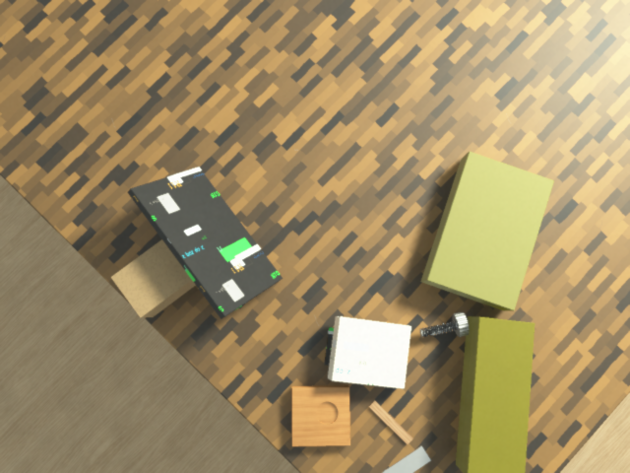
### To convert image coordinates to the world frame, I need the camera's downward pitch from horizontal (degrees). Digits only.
83

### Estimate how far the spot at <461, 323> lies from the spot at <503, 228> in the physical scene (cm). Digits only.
13

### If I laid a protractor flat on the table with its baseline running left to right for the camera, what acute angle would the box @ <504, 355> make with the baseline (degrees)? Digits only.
84

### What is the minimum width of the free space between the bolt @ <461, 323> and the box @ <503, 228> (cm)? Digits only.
2

